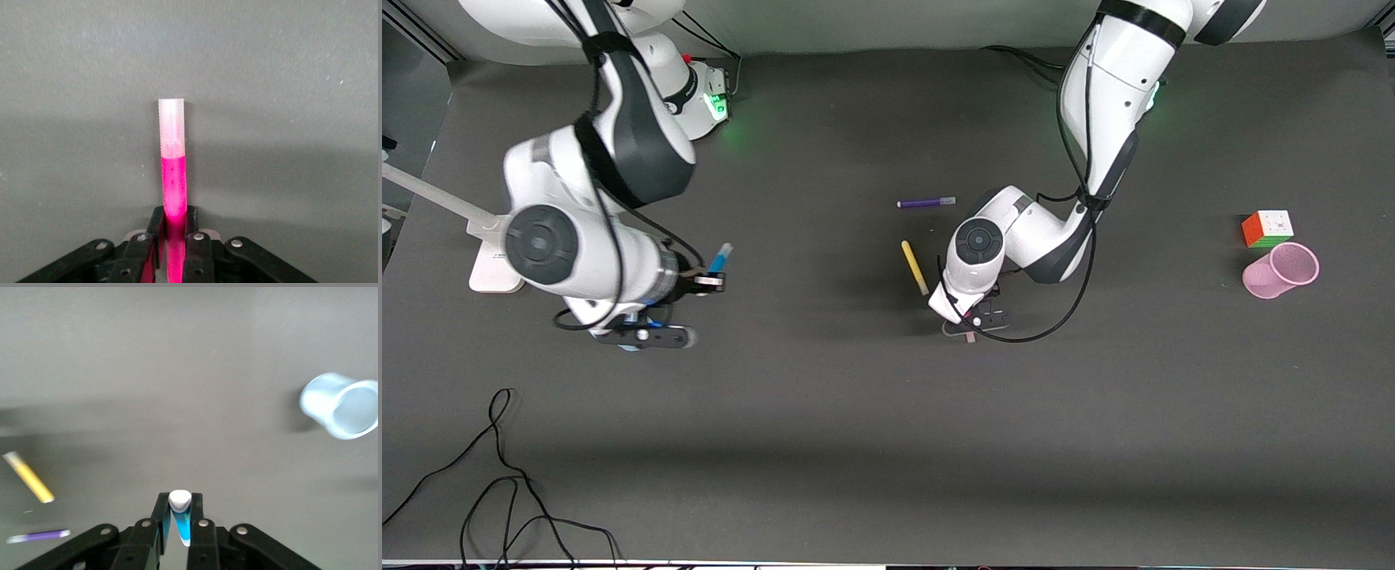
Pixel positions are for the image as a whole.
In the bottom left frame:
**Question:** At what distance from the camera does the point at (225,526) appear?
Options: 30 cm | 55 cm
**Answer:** 55 cm

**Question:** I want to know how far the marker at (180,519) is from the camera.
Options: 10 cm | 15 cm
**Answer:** 15 cm

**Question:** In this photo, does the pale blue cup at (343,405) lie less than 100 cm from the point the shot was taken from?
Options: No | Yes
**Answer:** Yes

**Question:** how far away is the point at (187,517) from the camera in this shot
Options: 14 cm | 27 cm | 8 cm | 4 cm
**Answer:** 14 cm

